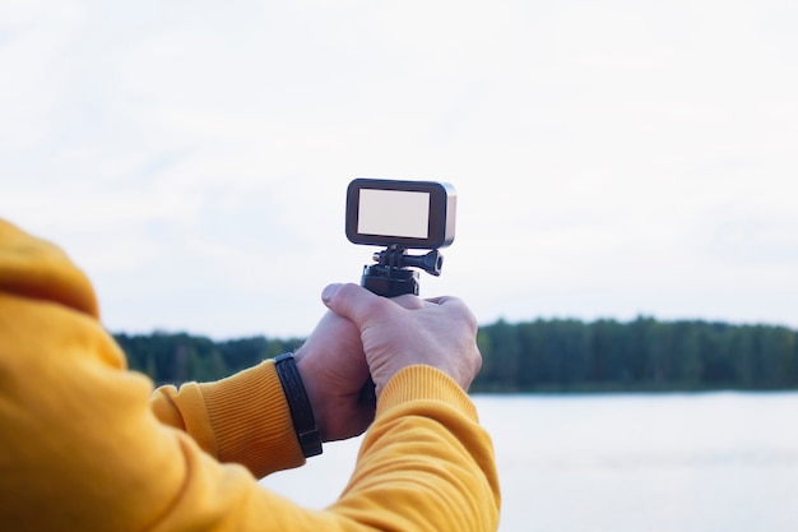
(1) Checking: how far is the black plastic tripod mount @ (399, 271) from my camera right now? No need to be exact.
Solution: I'd say 101 centimeters.
(2) Check if pixel (423, 230) is closer to camera than pixel (106, 438).
Solution: No.
(3) Please compare the wristwatch and pixel (84, 355) and say which is nearer to the camera.
Solution: Looks like pixel (84, 355).
(4) Distance of the camera frame housing from the lens? No need to be exact.
Solution: Estimated at 100 centimeters.
(5) Tell me the distance from the viewpoint to pixel (15, 257). No need to be exact.
Solution: Pixel (15, 257) sits about 67 centimeters away.
(6) How much distance lies between the wristwatch @ (298, 405) and the black plastic tripod mount @ (399, 271), point to point? No need to be exact.
Solution: Just about 11 centimeters.
